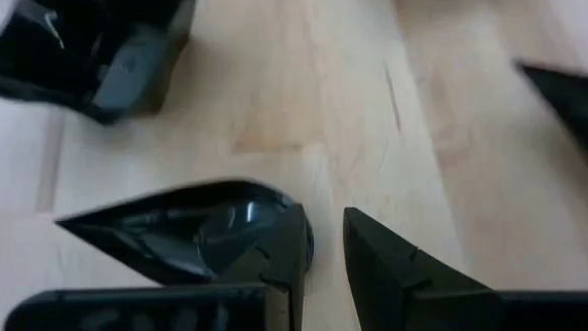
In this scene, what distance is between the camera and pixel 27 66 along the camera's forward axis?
161 mm

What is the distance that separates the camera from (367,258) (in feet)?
0.258

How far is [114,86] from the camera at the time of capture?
0.169 meters

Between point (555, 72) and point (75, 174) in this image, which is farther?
point (75, 174)

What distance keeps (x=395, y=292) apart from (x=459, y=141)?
0.102 meters

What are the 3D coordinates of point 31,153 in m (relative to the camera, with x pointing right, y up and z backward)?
(-0.137, 0.006, -0.172)

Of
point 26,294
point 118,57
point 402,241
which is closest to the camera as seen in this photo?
point 402,241

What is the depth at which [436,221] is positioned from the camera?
13.5cm

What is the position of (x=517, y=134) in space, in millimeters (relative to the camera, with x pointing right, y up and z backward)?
(97, 14, -142)

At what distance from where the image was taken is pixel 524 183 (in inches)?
5.31

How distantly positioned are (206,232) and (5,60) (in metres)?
0.127

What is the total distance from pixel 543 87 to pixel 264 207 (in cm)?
11.7

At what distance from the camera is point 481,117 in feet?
0.480

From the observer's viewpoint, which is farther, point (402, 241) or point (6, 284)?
point (6, 284)

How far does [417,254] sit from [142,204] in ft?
0.366

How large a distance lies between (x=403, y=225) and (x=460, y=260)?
0.025 m

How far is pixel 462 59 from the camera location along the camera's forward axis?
0.157 meters

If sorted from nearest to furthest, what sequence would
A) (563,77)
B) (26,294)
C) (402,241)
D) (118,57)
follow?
(402,241)
(563,77)
(26,294)
(118,57)

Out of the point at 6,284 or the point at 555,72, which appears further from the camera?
the point at 6,284

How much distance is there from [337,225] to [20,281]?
0.145m

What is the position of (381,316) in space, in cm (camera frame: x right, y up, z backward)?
(1.9, -3.2, -7.1)

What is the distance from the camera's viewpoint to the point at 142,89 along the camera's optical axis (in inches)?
5.59

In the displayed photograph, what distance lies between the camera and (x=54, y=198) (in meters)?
0.162
